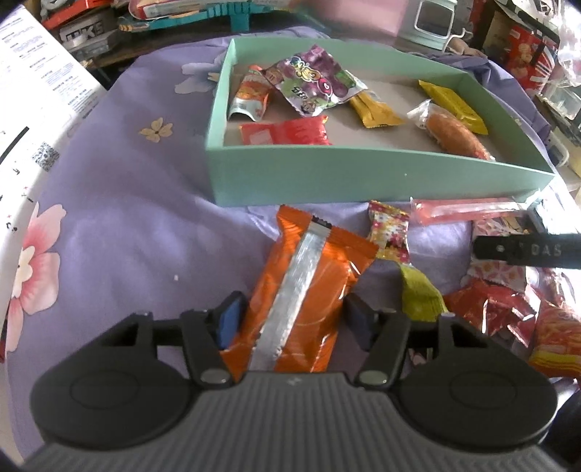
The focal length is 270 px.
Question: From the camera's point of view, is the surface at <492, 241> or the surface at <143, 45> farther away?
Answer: The surface at <143, 45>

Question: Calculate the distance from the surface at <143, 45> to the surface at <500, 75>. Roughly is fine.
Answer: 32 in

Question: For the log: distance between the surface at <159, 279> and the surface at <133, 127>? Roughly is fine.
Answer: 8 in

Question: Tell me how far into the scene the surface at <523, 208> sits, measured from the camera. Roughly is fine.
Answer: 10 in

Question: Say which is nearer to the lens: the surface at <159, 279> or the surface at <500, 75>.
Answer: The surface at <159, 279>

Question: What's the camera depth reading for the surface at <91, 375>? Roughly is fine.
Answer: 2 in

